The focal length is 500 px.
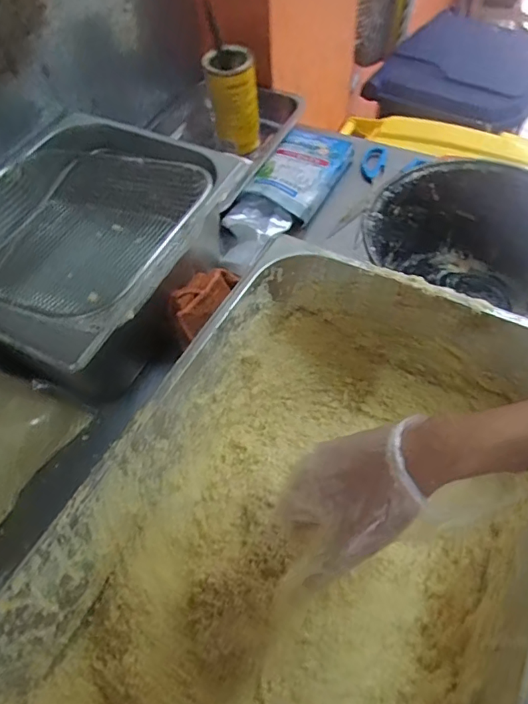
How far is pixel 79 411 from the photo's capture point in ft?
1.829

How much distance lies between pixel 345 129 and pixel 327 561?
3.944 ft

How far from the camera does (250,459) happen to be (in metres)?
0.488

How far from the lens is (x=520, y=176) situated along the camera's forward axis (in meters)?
0.564

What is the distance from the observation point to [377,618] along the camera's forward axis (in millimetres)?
406

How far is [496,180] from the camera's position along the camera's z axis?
1.902 ft

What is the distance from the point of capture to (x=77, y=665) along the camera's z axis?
41.3 centimetres

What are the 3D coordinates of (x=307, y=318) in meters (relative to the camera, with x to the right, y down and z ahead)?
(0.047, -0.037, 0.548)

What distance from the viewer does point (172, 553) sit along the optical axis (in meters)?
0.452

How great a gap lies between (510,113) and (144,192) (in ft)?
3.468

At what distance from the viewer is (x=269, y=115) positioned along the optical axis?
32.78 inches

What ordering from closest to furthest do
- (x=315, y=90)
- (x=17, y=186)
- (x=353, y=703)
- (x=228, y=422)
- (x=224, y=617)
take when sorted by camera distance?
1. (x=353, y=703)
2. (x=224, y=617)
3. (x=228, y=422)
4. (x=17, y=186)
5. (x=315, y=90)

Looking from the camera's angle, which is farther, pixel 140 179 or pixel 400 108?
pixel 400 108

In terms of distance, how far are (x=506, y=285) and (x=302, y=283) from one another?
0.292 m

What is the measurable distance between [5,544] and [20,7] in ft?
1.861

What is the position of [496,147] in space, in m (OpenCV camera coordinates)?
(0.525, -0.462, 1.130)

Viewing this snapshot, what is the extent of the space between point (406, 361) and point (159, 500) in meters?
0.290

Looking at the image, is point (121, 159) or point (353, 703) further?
point (121, 159)

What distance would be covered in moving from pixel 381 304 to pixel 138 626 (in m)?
0.363

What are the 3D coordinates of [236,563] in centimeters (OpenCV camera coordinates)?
(-2.4, 18.7, 44.1)

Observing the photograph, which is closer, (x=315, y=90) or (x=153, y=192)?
(x=153, y=192)

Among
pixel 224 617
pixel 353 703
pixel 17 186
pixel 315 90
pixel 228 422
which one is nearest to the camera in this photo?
pixel 353 703

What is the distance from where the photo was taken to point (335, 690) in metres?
0.377
